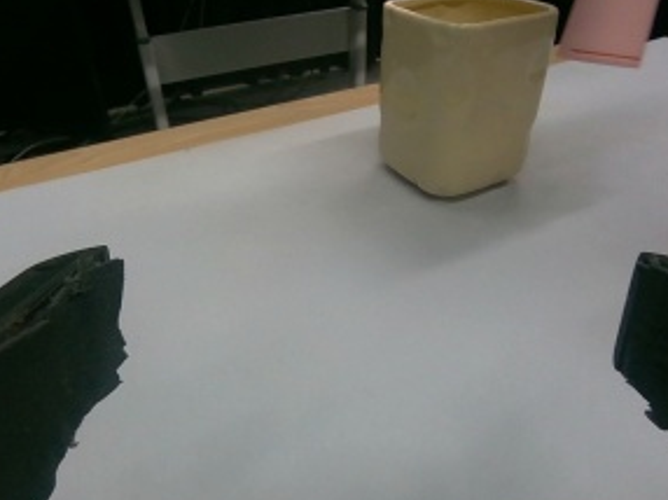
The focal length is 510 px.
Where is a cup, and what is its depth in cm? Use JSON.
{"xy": [461, 94], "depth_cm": 28.6}
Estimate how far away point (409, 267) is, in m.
0.28
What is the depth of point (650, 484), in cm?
18.2
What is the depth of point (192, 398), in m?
0.22
